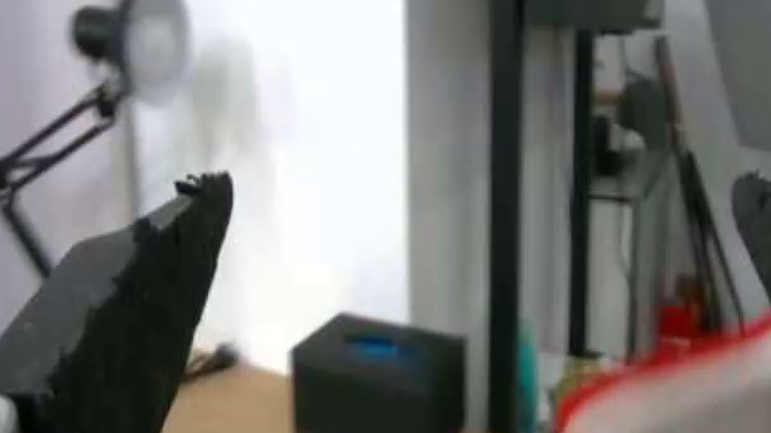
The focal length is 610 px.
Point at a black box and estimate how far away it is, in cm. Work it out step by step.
Position in the image: (379, 388)
Opposite edges: (292, 370), (463, 411)
Size in pixels = sqrt((463 - 292)**2 + (411 - 370)**2) = 176 px
Actual size ~ 22.2 cm
Depth = focal length * actual size / size in pixels = 610 * 22.2 / 176 = 76.9 cm
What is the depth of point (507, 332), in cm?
93.6
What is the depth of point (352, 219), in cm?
87.2
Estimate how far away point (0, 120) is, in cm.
110.8
